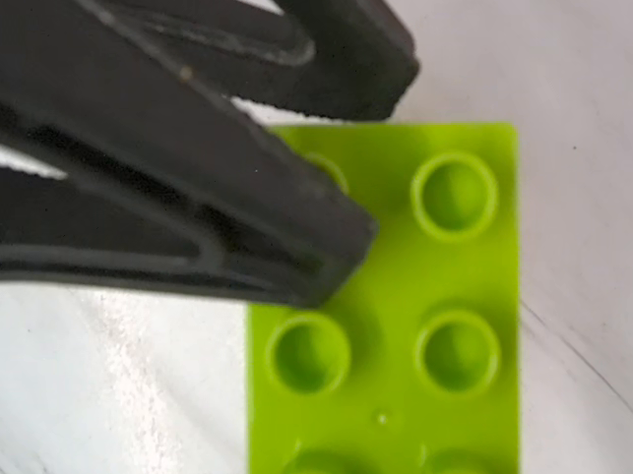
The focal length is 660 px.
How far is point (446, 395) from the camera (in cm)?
7.3
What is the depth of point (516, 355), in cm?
7.5
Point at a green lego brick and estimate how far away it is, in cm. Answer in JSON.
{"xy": [380, 378], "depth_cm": 7.6}
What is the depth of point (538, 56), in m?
0.21
